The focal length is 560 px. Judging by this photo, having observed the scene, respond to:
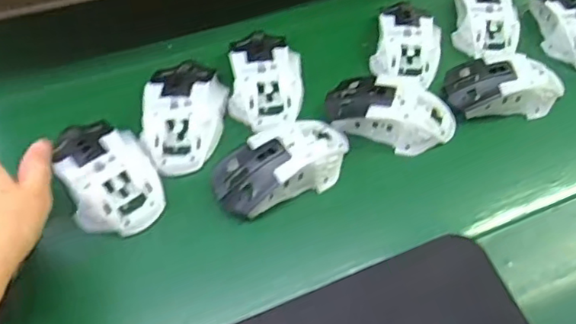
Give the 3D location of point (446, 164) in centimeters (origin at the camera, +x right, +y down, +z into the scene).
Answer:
(14.2, 0.2, 48.5)

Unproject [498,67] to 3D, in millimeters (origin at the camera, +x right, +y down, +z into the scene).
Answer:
(194, -87, 488)

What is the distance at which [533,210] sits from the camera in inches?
17.31

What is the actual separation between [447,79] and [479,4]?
0.10 m

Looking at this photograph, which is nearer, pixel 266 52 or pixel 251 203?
pixel 251 203

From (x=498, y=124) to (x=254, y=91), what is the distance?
0.746ft

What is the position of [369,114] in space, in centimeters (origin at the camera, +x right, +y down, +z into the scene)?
(7.1, -4.1, 47.9)

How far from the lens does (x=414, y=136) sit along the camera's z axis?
0.48m

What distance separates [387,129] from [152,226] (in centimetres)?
20.8

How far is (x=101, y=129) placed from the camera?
0.49 metres

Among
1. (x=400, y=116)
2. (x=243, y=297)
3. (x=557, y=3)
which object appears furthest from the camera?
(x=557, y=3)

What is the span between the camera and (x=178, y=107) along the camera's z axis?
491 millimetres

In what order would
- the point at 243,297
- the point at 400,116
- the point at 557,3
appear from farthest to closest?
the point at 557,3 → the point at 400,116 → the point at 243,297

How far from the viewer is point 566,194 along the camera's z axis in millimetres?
451

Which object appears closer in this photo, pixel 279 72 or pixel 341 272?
pixel 341 272

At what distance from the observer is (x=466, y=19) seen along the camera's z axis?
54.5 cm

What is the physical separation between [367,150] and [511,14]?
212 mm

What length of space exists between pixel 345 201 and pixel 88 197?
0.652 feet

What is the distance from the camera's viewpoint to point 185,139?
48.8 centimetres

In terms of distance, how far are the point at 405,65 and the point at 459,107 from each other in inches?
2.76

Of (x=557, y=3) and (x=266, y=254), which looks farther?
(x=557, y=3)

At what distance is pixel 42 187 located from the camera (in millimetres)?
401

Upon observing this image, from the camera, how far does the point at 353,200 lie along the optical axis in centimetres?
47.0
